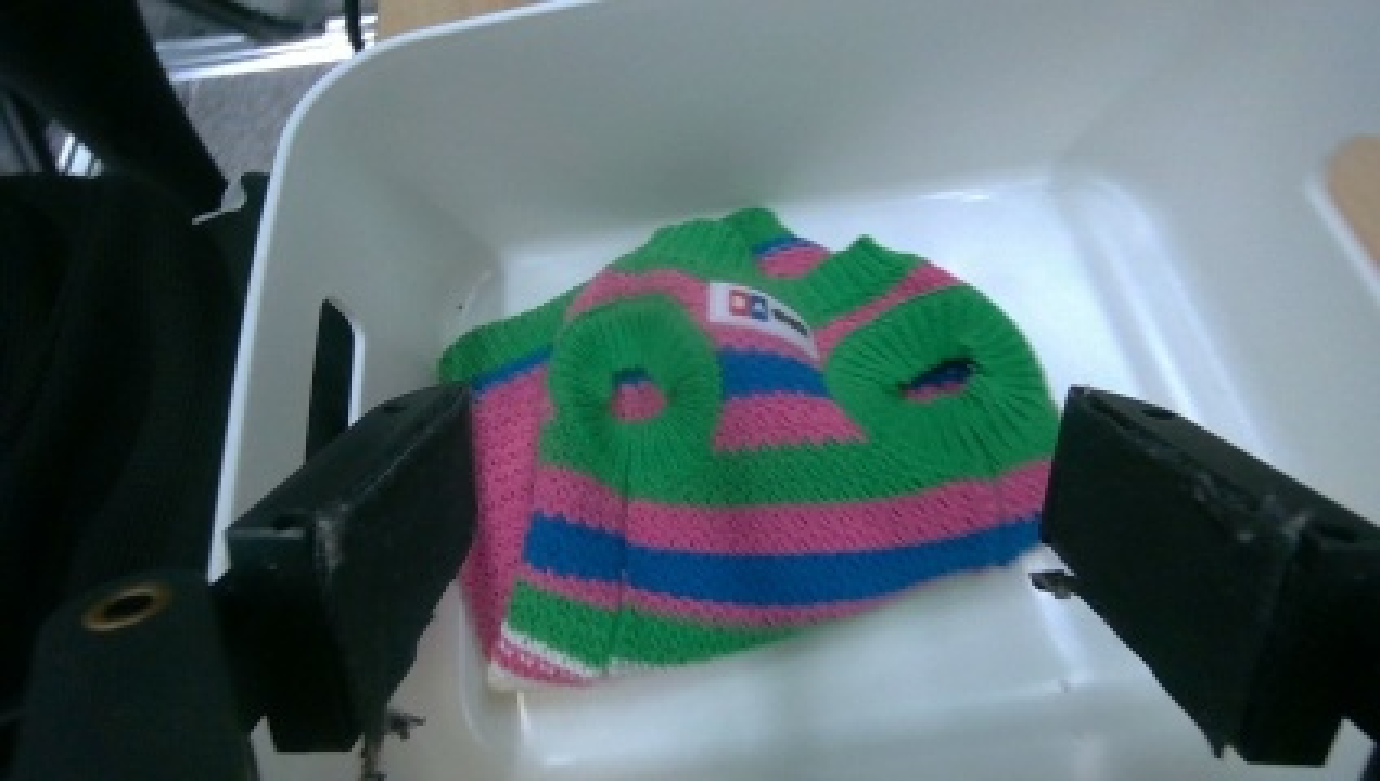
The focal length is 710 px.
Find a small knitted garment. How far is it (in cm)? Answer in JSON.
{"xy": [763, 411], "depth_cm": 19.6}
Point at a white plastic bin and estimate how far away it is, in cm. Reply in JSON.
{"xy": [1075, 144], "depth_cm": 25.5}
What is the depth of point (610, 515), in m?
0.20
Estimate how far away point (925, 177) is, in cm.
26.1
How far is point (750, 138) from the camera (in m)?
0.24
